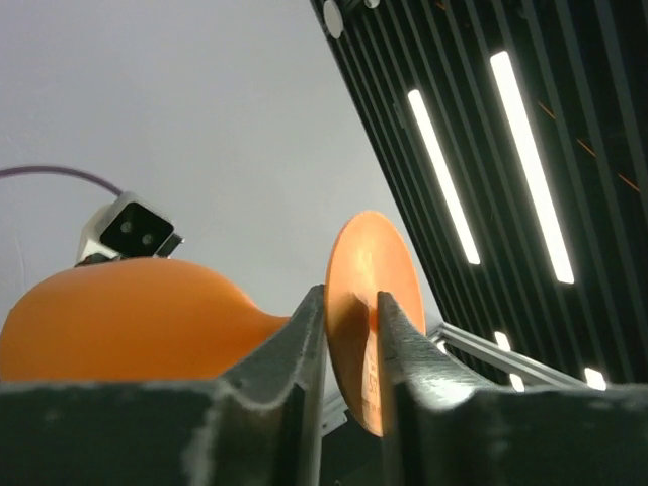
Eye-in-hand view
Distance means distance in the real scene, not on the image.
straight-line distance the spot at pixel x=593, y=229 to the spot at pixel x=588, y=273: 0.27 m
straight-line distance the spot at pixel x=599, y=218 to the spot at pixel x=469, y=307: 1.36 m
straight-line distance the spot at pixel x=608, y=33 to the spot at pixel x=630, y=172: 0.55 m
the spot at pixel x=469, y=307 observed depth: 3.02 m
